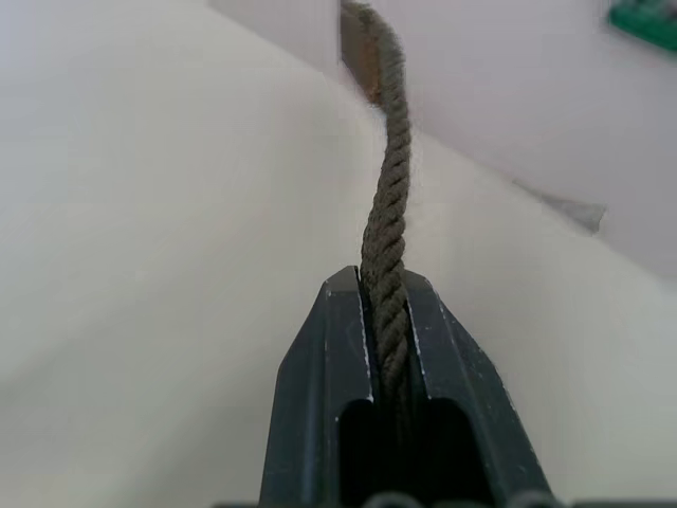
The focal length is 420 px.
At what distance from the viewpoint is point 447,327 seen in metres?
0.07

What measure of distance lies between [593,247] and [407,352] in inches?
4.45

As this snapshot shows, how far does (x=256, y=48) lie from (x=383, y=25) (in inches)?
3.23

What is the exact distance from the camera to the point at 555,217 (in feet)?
0.49

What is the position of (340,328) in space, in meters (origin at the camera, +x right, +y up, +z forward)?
(0.000, -0.012, 0.067)

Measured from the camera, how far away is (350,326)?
0.07 metres

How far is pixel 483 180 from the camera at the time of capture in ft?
0.51

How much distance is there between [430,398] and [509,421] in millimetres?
12

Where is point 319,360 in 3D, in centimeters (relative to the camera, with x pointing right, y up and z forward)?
(-0.3, -1.6, 6.3)

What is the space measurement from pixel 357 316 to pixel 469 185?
9.9 cm

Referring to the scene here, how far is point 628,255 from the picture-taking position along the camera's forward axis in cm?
14.5

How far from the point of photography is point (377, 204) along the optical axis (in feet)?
0.28

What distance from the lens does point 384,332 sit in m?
0.07

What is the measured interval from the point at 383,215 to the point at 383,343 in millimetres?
27

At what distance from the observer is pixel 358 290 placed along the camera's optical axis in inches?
2.99

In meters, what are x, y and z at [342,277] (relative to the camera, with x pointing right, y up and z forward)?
(0.001, -0.004, 0.081)

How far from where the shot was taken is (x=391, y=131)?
0.10 meters
